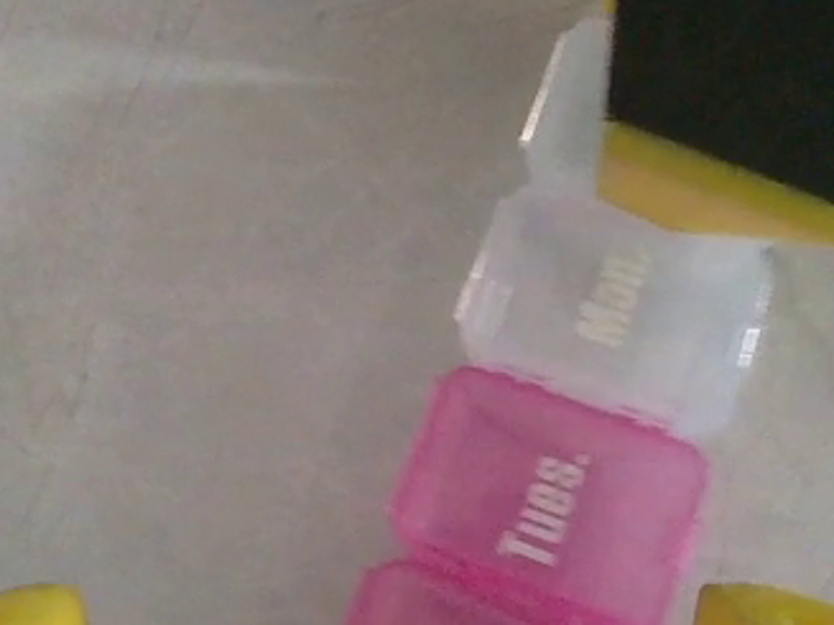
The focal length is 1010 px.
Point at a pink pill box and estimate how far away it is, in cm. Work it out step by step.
Position in the image: (552, 501)
Edges: (414, 457), (687, 557)
Span in pixels = √((687 − 414)² + (557 − 457)²) = 291 px
Physical span ≈ 3.9 cm
Depth = focal length × physical span ÷ span in pixels = 1010 × 3.9 ÷ 291 = 13.5 cm
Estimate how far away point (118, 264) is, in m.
0.177
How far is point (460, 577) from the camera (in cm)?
13.6
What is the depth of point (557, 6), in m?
0.181
